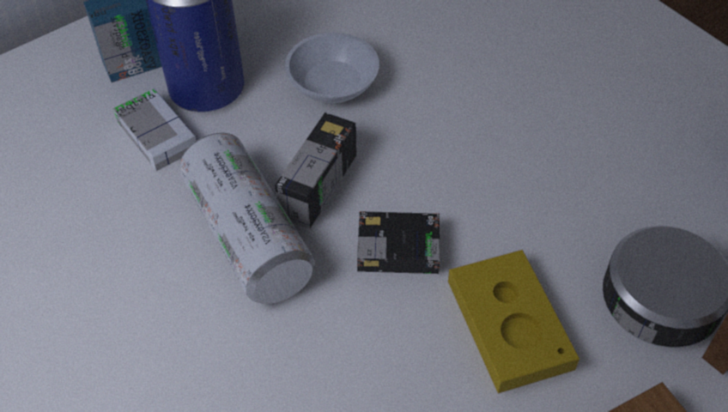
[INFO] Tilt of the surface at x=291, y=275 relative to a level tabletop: 90 degrees
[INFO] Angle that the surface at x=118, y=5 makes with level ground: 0 degrees
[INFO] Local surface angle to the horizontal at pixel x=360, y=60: 52 degrees
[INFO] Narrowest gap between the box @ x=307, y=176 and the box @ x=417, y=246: 0.03 m
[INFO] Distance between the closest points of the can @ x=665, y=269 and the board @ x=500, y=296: 0.04 m
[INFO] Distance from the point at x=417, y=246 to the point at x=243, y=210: 0.13 m
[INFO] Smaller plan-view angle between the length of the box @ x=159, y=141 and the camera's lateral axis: 53 degrees
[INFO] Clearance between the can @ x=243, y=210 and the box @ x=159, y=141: 0.03 m
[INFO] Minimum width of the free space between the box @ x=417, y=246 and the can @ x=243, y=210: 0.03 m
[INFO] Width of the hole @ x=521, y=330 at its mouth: 0.03 m
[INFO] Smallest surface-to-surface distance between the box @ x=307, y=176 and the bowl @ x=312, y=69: 0.03 m
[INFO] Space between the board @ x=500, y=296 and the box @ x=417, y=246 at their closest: 0.01 m
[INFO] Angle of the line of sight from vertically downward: 38 degrees
